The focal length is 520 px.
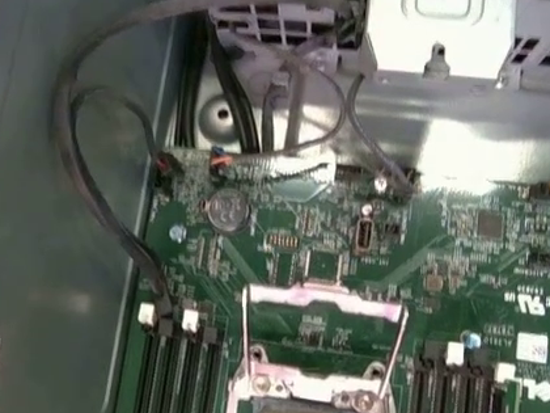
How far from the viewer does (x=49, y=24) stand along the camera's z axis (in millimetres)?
159

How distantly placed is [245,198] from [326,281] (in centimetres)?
5.5

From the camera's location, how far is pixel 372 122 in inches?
10.74

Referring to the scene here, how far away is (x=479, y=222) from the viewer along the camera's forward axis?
0.803 ft

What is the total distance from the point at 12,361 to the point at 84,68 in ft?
0.33

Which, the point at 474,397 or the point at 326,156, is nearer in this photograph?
the point at 474,397

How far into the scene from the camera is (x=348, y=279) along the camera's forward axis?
0.798 feet

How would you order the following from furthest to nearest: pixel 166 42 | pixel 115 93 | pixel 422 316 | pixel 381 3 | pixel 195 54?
1. pixel 195 54
2. pixel 166 42
3. pixel 422 316
4. pixel 115 93
5. pixel 381 3

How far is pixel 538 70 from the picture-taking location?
26.7 cm

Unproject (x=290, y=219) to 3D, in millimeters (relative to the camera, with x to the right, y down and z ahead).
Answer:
(7, 7, 251)

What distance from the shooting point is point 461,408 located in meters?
0.22

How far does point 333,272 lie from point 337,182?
0.04 meters

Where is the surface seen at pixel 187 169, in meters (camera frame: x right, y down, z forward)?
(-0.044, -0.018, 0.261)

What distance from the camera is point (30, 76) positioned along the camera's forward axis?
0.15 meters

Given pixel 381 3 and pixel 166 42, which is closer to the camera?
pixel 381 3

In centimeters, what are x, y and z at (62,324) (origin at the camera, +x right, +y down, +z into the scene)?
(-7.8, 4.3, 18.6)

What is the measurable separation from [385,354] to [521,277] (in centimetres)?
7.2

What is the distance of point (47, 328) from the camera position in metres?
0.18

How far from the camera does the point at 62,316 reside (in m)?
0.18

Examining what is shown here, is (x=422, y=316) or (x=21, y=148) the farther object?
(x=422, y=316)

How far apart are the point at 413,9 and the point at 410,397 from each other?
16.0 cm

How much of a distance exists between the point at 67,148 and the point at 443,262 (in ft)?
0.56

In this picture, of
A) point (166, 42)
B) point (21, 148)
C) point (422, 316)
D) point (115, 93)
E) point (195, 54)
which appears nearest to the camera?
point (21, 148)
